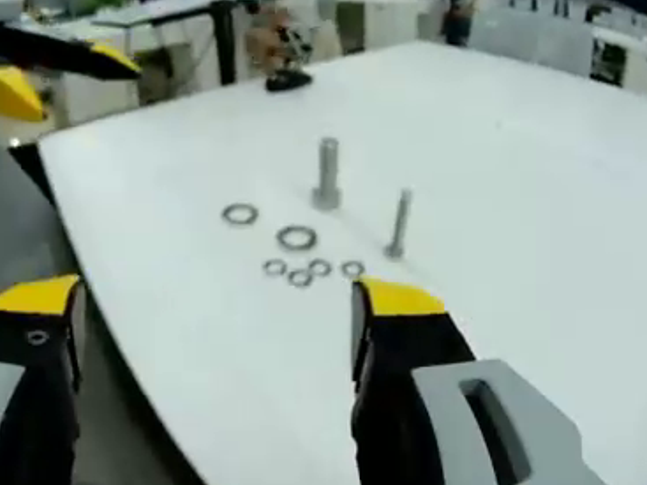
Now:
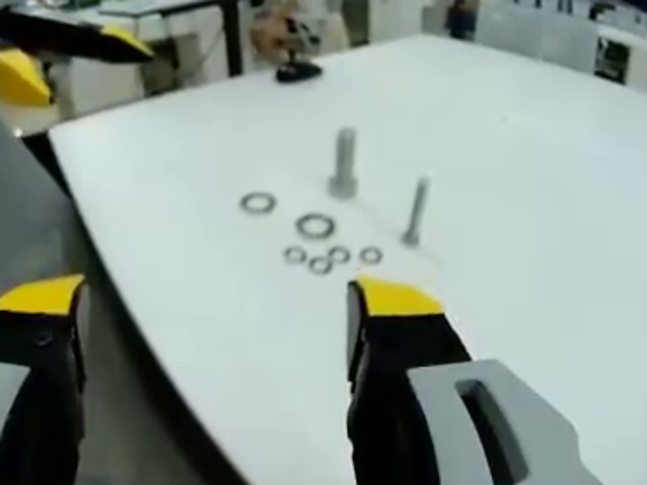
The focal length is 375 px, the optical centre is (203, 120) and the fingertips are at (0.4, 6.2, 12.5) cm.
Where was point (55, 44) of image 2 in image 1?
[48, 60]
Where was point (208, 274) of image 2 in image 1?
[188, 285]
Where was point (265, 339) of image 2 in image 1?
[241, 352]
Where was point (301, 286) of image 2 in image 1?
[282, 298]
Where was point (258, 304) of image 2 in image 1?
[236, 316]
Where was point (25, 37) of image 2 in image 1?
[19, 53]
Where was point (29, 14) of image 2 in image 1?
[22, 30]
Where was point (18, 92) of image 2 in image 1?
[12, 107]
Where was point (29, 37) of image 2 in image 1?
[23, 53]
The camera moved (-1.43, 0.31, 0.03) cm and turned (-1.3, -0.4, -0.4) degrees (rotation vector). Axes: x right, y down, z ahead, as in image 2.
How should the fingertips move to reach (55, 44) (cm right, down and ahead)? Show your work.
Match in image 1: (48, 60)
Lens distortion: too large to triangulate
Depth by eye ≈ 28.2 cm
Right of the camera ≈ -11.9 cm
Down from the camera ≈ -6.1 cm
From the fingertips = (right, down, depth) − fingertips = (-11.9, -6.1, 28.2) − (0.4, 6.2, 12.5) = (-12.3, -12.3, 15.7) cm
Between the fingers? no
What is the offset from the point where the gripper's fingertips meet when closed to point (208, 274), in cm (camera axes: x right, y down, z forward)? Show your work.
Match in image 1: (188, 285)
Lens distortion: too large to triangulate
Depth by eye ≈ 27.0 cm
Right of the camera ≈ 0.4 cm
Down from the camera ≈ 11.8 cm
From the fingertips = (right, down, depth) − fingertips = (0.4, 11.8, 27.0) − (0.4, 6.2, 12.5) = (0.0, 5.6, 14.5) cm
Between the fingers? no
